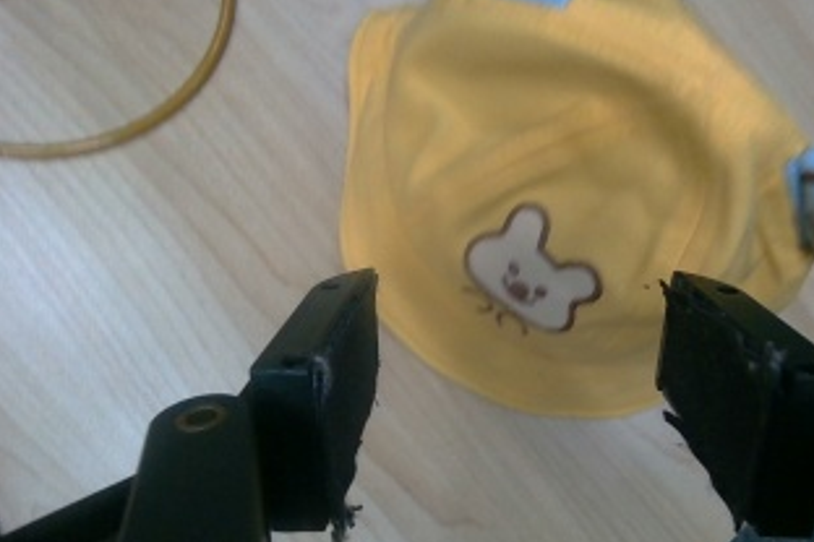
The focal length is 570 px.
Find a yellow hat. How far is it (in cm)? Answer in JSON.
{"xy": [572, 147], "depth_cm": 17.4}
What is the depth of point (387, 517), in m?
0.246
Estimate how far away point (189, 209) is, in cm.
24.5
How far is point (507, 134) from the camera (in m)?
0.181
